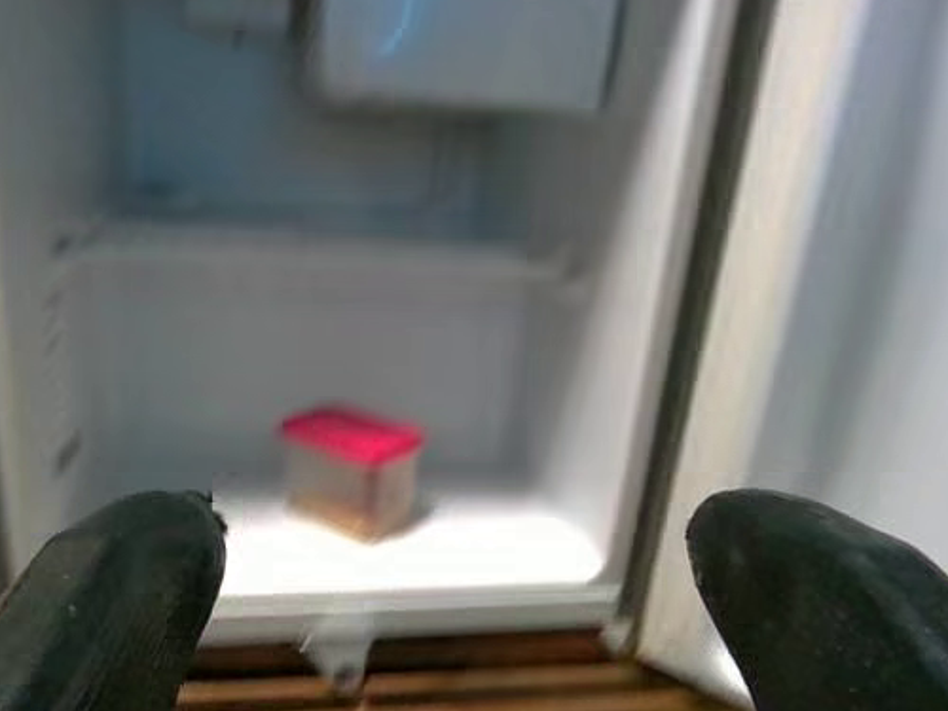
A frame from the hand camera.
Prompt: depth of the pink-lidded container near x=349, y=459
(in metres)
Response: 0.49 m

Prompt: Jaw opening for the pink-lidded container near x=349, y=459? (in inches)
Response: 3 in

